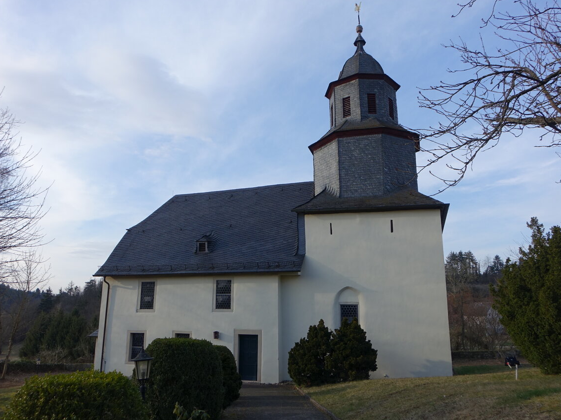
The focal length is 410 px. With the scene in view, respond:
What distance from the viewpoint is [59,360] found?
87.4 feet

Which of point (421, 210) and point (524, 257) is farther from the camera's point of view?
point (421, 210)

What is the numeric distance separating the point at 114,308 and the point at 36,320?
1585cm

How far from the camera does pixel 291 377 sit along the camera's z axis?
13.5 meters

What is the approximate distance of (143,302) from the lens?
1741 cm

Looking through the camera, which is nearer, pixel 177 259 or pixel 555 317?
pixel 555 317

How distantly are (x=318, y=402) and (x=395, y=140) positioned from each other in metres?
10.6

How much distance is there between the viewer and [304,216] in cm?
1647

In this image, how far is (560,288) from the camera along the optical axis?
953cm

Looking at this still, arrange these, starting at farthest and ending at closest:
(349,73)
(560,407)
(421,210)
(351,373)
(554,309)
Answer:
(349,73) > (421,210) > (351,373) > (554,309) > (560,407)

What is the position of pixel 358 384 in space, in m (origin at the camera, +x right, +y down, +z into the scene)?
(2.24, 5.03, 11.81)

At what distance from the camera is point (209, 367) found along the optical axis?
7810 millimetres

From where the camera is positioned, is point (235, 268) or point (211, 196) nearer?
point (235, 268)

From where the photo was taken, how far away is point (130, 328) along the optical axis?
17.1 m

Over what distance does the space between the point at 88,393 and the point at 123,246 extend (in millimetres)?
16488

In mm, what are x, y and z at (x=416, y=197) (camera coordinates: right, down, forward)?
(5171, -470, 15703)

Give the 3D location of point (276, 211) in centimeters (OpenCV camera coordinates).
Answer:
(-21, 9, 1889)

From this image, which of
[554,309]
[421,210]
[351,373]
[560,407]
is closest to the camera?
[560,407]

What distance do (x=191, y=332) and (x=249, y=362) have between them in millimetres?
2648

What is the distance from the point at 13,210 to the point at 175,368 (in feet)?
14.9

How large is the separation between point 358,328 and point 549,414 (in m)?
7.66

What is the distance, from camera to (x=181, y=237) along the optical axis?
19.0 meters

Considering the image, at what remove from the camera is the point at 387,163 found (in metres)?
16.5
